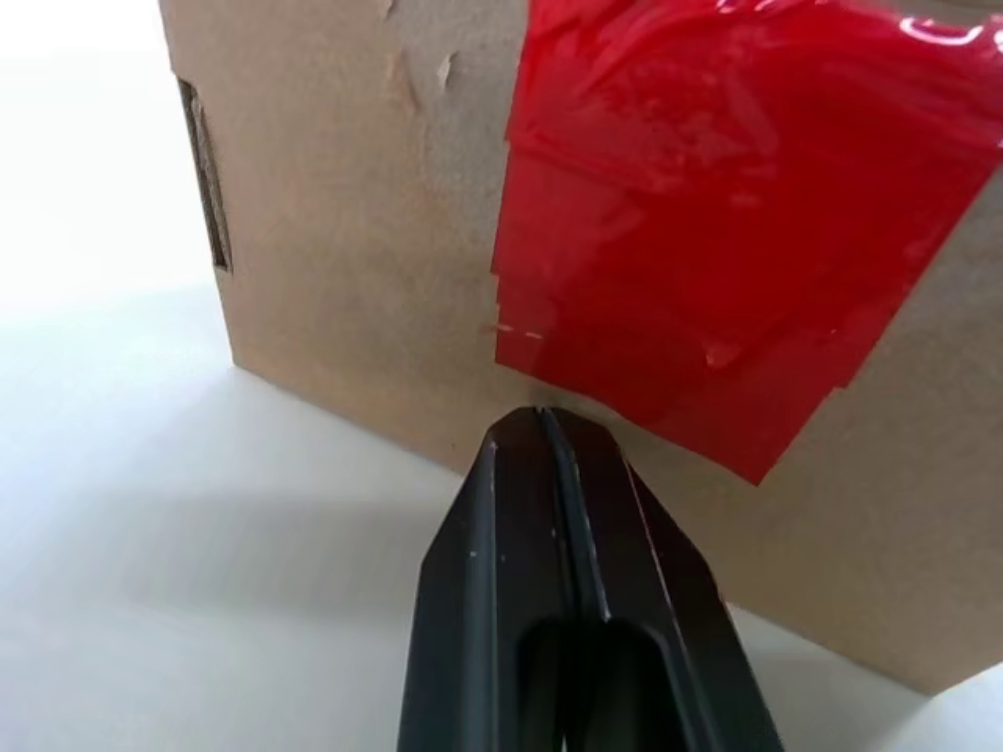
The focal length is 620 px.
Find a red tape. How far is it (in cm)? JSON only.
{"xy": [721, 221], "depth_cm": 6.4}
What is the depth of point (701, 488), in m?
0.09
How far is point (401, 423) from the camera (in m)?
0.11
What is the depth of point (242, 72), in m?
0.08
